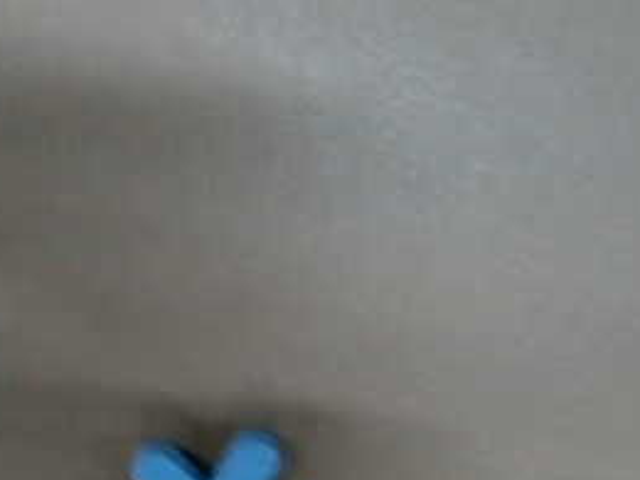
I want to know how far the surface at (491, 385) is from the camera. approx. 7.8 inches
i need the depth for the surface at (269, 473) approx. 7.3 inches
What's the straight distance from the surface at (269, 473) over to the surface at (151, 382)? approx. 1.1 inches
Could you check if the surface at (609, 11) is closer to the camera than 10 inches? yes
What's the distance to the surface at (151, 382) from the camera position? approx. 7.4 inches
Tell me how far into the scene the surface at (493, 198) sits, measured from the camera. approx. 7.5 inches
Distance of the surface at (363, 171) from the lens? approx. 7.4 inches
